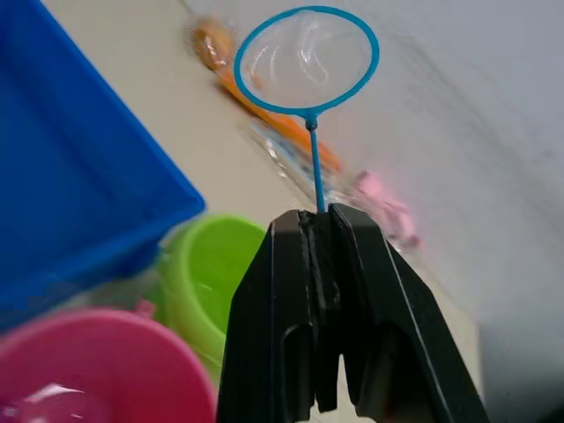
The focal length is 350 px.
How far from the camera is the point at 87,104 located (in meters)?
0.273

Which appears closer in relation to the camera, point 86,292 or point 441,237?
point 86,292

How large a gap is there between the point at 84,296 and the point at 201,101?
0.342m

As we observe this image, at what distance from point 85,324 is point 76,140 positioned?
7.50 inches

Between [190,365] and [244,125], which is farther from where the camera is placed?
[244,125]

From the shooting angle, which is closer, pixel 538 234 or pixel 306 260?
pixel 306 260

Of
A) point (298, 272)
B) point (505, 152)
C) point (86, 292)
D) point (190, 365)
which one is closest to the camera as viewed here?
point (298, 272)

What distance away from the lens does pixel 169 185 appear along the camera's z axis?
0.832 ft

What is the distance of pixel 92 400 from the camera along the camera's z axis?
179mm

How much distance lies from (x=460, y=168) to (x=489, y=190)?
0.059 meters

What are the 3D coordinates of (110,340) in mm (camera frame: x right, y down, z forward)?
(-80, 61, 159)

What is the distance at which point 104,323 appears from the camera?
0.151 metres

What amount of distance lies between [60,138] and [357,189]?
460 millimetres

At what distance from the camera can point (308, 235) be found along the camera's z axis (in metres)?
0.077

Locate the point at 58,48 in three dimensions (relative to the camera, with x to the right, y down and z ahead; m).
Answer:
(-0.177, -0.127, 0.270)

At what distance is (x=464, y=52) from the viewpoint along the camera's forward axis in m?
0.493

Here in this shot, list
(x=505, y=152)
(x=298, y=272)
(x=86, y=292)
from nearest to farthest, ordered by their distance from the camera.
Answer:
1. (x=298, y=272)
2. (x=86, y=292)
3. (x=505, y=152)

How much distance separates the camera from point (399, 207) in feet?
1.984

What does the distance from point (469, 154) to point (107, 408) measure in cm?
56.0

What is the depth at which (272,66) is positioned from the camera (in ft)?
0.578

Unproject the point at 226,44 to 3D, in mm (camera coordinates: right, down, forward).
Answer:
(-93, -271, 566)

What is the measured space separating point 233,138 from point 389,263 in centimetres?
45.0

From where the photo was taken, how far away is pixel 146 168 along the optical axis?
0.861 feet
